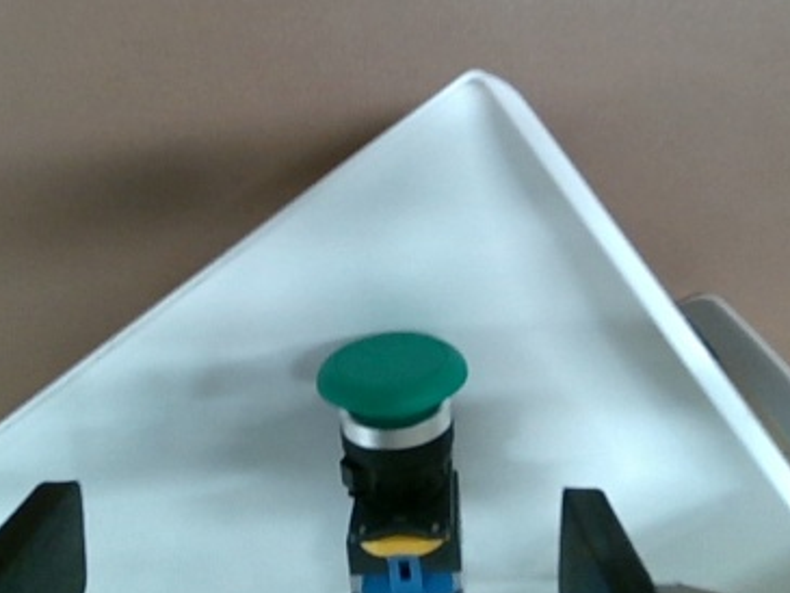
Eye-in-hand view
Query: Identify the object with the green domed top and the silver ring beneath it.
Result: It is a mushroom-head push button.
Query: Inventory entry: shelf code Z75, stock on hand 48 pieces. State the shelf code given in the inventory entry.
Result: Shelf code Z75
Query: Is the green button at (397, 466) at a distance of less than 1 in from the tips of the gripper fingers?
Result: No
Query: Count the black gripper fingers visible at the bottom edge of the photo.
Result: There are two black gripper fingers.
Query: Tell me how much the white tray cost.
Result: I can't tell what the tray cost from a photo.
